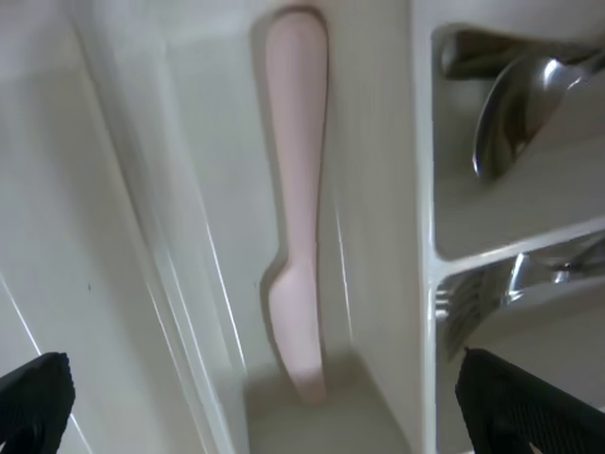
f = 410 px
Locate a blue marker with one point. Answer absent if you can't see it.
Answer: absent
Any pink knife in view? (yes/no)
Answer: yes
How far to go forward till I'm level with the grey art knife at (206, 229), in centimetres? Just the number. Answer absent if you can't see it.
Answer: absent
